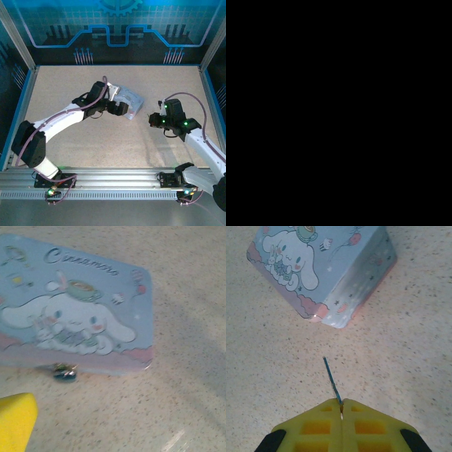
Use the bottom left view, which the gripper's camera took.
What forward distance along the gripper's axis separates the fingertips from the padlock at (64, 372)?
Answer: about 11.0 cm
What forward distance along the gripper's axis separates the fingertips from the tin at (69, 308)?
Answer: about 11.6 cm
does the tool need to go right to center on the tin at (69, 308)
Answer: no
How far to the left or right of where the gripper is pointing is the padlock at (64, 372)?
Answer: left: 7.8 cm
